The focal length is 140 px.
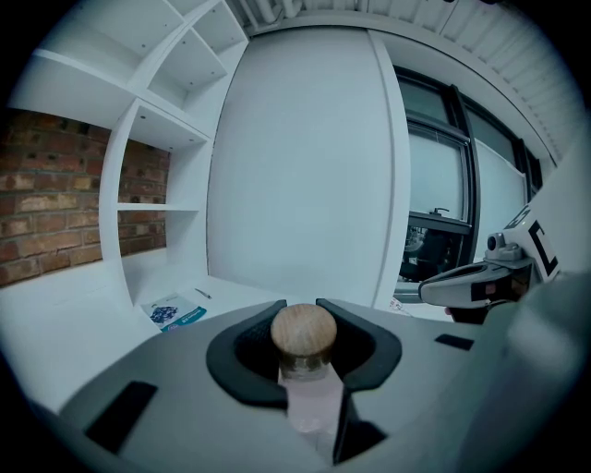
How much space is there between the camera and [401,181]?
563 millimetres

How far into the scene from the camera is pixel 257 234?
2.416 ft

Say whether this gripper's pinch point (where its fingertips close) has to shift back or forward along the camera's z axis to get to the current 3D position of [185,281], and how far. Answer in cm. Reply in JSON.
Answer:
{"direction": "forward", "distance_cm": 27.5}

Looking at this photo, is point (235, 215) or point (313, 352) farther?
point (235, 215)

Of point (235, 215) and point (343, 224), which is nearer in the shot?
point (343, 224)

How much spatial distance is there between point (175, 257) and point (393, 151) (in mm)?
1108

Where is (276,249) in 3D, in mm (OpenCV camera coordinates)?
(-107, 77, 729)

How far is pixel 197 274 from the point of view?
44.2cm

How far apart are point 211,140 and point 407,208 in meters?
0.885

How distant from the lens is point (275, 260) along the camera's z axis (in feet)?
2.417

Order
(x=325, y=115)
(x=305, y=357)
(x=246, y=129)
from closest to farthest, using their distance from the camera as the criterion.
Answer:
(x=305, y=357), (x=325, y=115), (x=246, y=129)

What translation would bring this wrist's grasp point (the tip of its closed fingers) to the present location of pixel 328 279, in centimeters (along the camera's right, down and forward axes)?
(15.7, 17.8, 59.2)

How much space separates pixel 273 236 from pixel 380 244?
0.550 metres

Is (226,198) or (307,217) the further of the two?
(226,198)

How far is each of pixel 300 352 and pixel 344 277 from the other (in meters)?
0.689

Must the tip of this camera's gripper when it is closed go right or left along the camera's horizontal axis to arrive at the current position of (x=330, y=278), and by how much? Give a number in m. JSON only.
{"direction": "right", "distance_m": 0.166}

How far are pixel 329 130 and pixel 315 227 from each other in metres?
0.512

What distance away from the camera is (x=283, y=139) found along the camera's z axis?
2.143ft

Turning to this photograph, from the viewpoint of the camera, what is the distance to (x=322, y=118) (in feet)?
1.983

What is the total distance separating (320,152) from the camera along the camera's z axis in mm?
632

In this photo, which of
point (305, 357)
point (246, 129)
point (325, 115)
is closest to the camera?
point (305, 357)

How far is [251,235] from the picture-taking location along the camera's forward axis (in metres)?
0.743

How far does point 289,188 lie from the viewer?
0.680 meters

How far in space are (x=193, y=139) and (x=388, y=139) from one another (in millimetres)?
865

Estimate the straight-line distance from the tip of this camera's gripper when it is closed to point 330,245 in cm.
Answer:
59.1

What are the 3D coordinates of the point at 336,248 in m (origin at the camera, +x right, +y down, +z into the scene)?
(0.198, 0.063, 0.676)

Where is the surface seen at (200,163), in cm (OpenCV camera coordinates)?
(-32.9, -24.9, 39.2)
